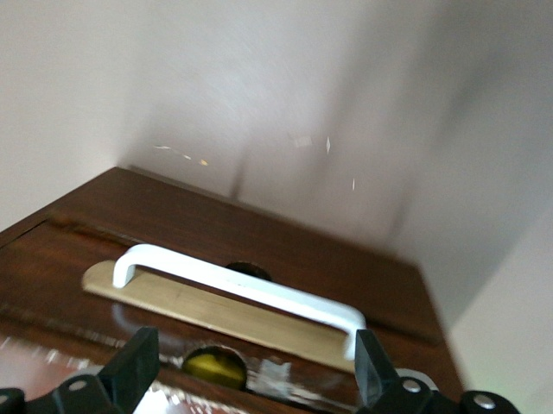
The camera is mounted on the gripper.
Operator: Tell me the distance from the camera to the handle. I need it in cm. Spell it out.
Robot: Twenty centimetres
Operator: How long does the yellow block measure from end to end (cm)? Spell it out.
Robot: Three centimetres
Operator: Estimate the real-world distance between the handle seen at column 242, row 285 and the yellow block seen at column 210, row 366. I need it in cm. Spell it out.
Robot: Five centimetres
